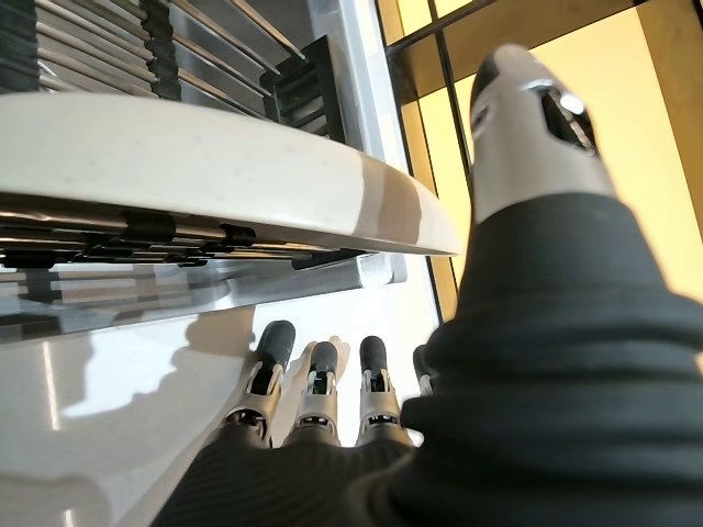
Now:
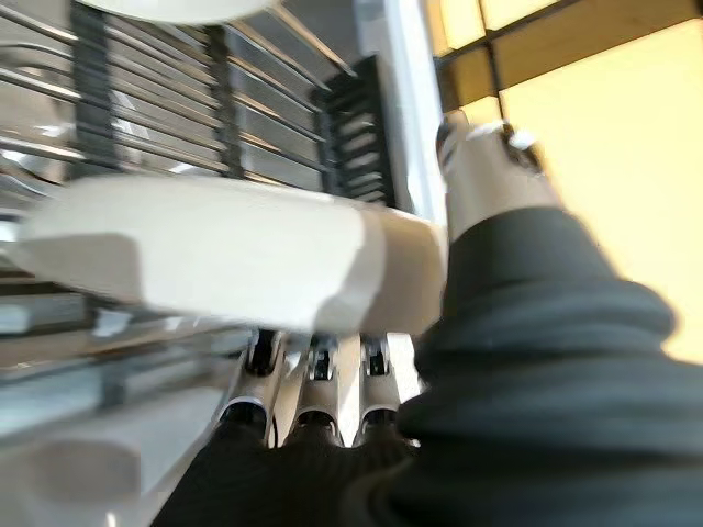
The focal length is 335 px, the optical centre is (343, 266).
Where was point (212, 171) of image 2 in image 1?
hidden
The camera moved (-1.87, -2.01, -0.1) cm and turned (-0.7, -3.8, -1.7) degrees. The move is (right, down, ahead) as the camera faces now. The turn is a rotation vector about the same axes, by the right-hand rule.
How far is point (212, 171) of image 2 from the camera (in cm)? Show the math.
Match in image 1: hidden, so can't triangulate
Depth by eye ≈ 24.2 cm
